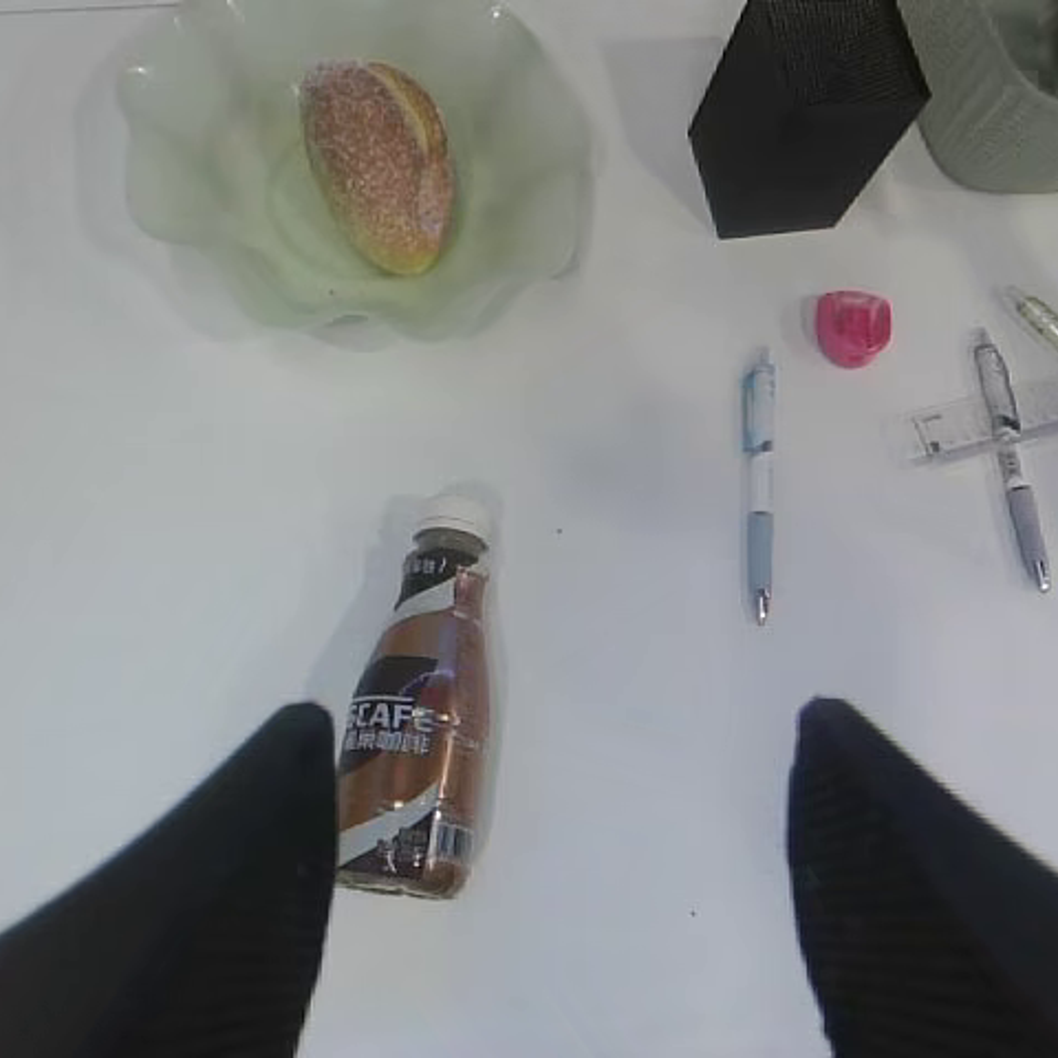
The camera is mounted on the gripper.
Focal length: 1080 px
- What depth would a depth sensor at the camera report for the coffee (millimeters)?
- 418 mm
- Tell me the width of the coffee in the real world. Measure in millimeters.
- 57 mm
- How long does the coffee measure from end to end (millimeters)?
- 151 mm
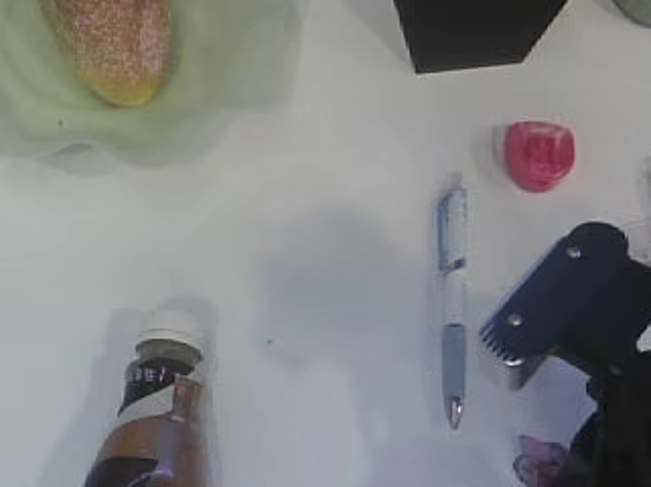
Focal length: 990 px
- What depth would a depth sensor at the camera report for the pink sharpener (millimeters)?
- 569 mm
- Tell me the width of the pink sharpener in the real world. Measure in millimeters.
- 38 mm
